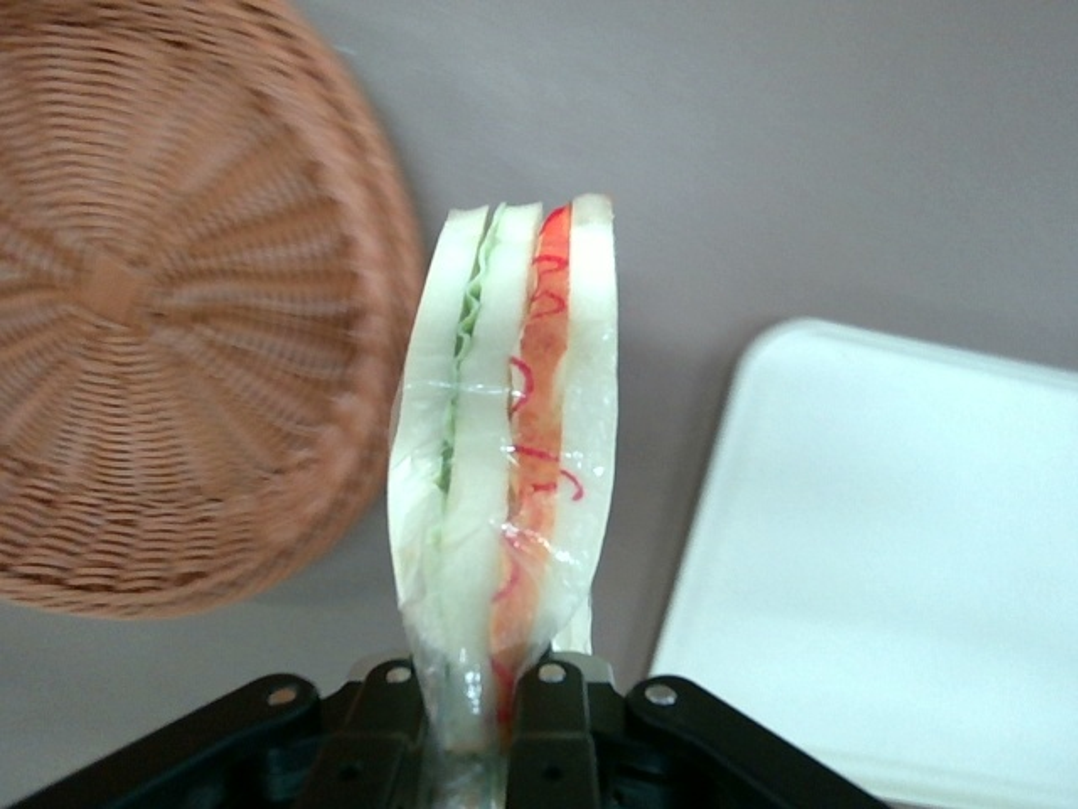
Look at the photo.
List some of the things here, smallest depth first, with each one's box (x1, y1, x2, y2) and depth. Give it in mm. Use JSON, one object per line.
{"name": "brown wicker basket", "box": [0, 0, 419, 617], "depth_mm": 295}
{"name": "white plastic tray", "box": [652, 320, 1078, 809], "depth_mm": 358}

